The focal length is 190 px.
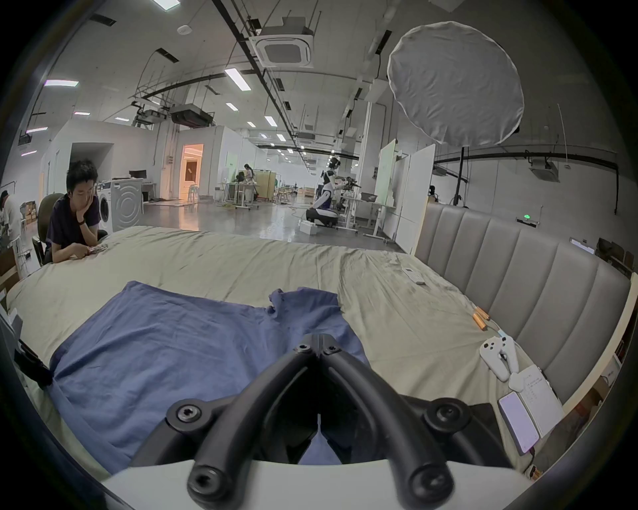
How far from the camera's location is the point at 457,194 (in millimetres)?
1127

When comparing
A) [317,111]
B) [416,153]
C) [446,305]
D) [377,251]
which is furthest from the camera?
[317,111]

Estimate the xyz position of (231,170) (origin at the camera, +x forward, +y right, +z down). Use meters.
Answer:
(6.147, -3.320, -3.196)

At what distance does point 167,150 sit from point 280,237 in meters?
6.38

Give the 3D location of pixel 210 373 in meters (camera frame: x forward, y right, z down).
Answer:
(0.240, -0.181, 0.196)

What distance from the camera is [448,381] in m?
0.26

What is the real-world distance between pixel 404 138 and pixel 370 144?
1598 millimetres

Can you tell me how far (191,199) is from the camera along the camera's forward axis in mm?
5202

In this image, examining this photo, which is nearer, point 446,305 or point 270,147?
point 446,305

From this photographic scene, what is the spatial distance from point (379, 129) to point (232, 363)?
257.45 inches

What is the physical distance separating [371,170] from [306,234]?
3541 millimetres

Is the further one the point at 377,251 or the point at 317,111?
the point at 317,111

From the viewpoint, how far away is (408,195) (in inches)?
115.84

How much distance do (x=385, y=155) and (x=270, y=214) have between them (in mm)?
3205

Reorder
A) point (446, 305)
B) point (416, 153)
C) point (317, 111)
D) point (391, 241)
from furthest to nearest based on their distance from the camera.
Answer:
1. point (317, 111)
2. point (391, 241)
3. point (416, 153)
4. point (446, 305)

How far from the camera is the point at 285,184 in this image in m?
6.63

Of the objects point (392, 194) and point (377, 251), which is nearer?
point (377, 251)

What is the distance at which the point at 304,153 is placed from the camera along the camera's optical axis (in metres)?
6.33

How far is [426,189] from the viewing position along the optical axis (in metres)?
2.27

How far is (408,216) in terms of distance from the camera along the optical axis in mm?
2887

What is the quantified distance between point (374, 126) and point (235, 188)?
16.213 feet

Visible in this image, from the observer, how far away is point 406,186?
119.41 inches

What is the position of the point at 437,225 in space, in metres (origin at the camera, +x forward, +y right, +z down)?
(0.849, 0.616, -0.156)
